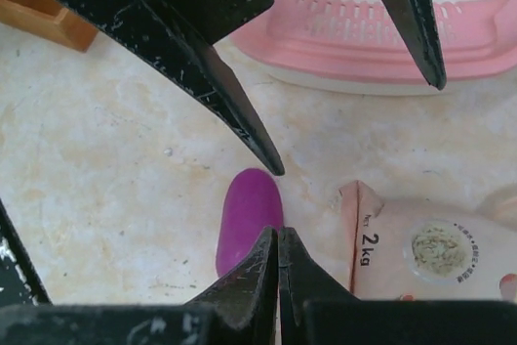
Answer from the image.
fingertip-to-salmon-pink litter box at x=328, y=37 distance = 21 cm
